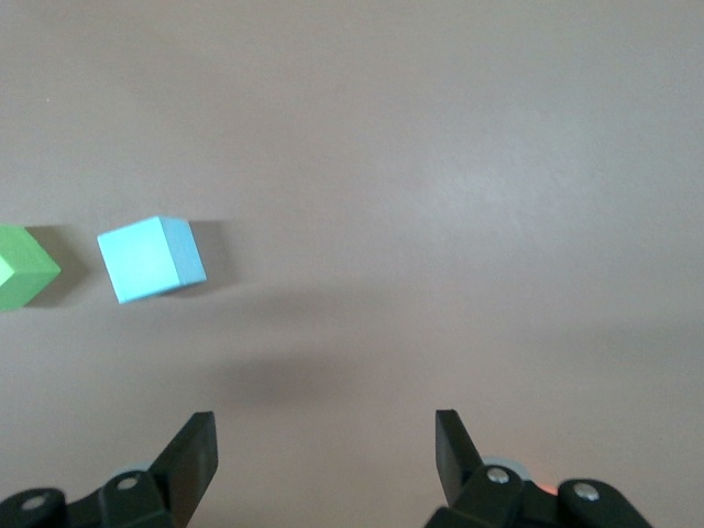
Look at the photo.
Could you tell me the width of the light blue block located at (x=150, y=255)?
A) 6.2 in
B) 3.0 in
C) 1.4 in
B
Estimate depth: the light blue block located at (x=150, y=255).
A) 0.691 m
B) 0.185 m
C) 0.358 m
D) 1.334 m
C
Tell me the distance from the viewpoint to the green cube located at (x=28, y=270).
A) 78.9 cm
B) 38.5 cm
B
